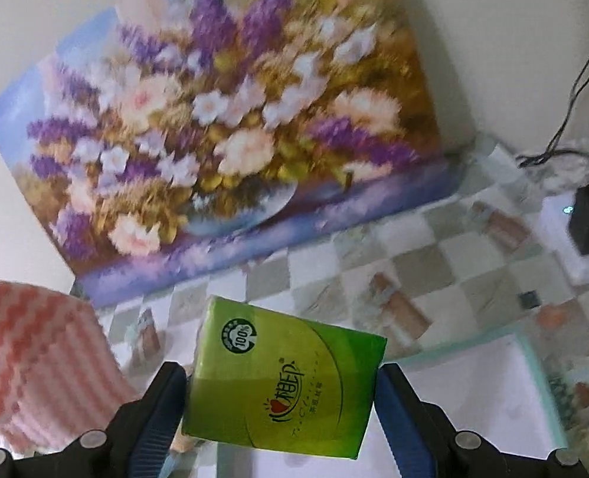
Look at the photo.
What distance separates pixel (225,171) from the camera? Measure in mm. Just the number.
446
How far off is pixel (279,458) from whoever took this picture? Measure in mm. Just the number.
288
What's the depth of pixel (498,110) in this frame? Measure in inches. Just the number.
18.9
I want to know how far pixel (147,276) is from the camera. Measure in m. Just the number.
0.520
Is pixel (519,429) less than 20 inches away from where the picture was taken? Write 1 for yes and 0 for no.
1
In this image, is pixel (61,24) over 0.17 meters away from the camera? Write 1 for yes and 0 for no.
1
